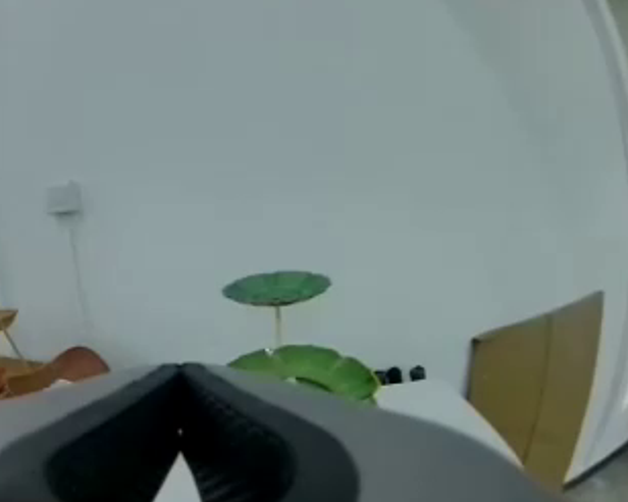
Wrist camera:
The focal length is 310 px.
### How far off is the point at (172, 109) from whoever took this picture (inches)? Number only.
25.4

### Say the depth of the point at (421, 407). (in inches) Number only.
23.4

### If I'm looking through this camera, how far away is the point at (339, 64) (inches)? Number only.
28.4

### Would you say the point at (188, 203) sits under 52in away from the camera?
Yep.

